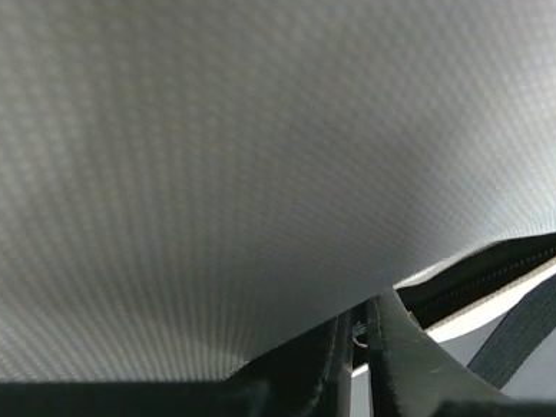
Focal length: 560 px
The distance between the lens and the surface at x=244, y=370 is 8.5 centimetres.
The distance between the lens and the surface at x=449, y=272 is 15.7 centimetres.
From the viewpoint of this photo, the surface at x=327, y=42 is 6.9 centimetres away.
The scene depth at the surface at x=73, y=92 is 6.4 centimetres.
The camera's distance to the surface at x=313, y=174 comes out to 8.3 centimetres.
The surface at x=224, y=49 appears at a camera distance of 6.6 centimetres.
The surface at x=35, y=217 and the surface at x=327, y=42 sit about 4.2 centimetres from each other.
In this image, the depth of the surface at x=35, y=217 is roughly 7.3 centimetres.
